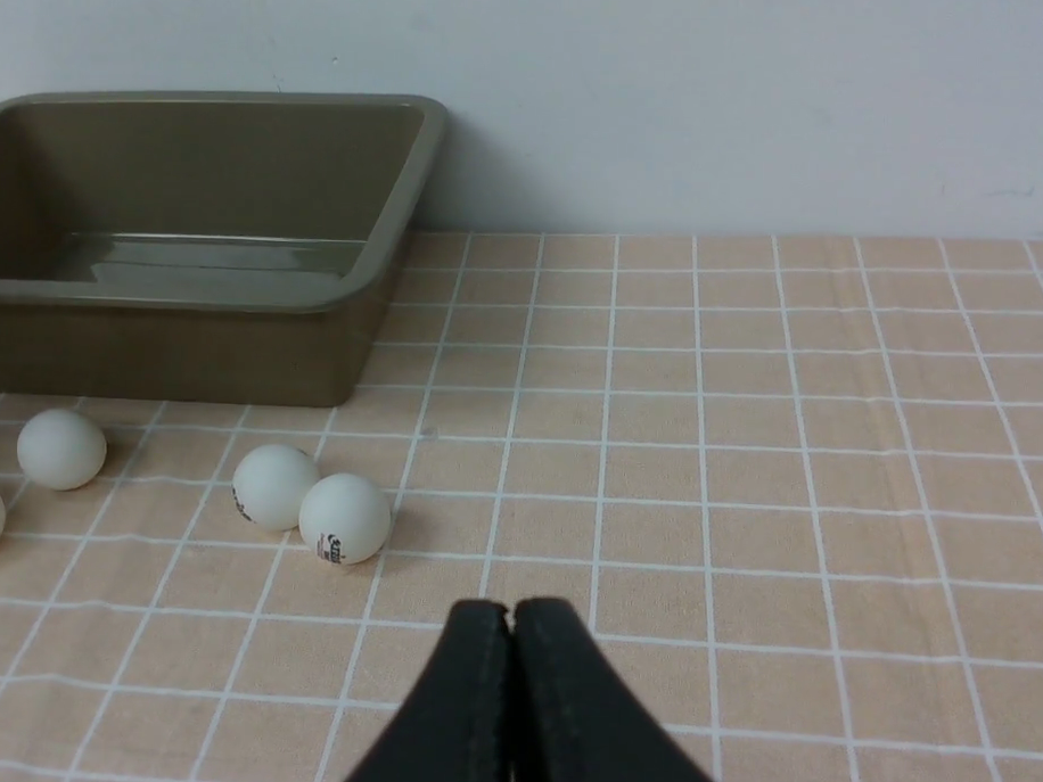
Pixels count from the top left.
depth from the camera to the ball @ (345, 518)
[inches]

Roughly 17.5 in from the viewpoint.

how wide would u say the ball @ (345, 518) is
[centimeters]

That'd be about 3.9 cm.

